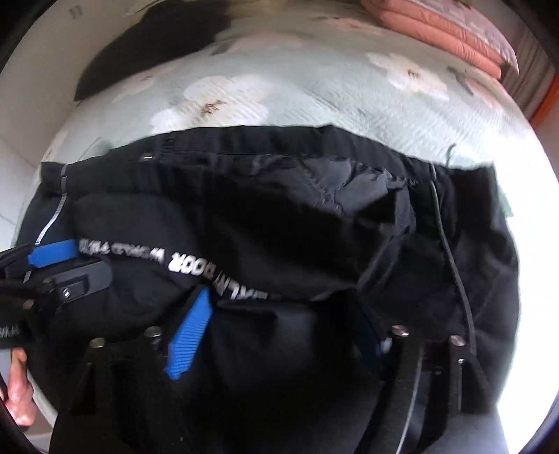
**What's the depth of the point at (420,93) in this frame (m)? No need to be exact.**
The depth is 0.25 meters.

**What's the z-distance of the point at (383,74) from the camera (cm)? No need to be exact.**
27 centimeters or so.

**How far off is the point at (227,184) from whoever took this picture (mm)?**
I'd estimate 129 millimeters.

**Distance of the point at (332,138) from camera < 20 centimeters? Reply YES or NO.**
YES

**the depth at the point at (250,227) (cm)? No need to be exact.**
About 12 centimeters.

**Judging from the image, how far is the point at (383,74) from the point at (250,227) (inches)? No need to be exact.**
About 15 inches.

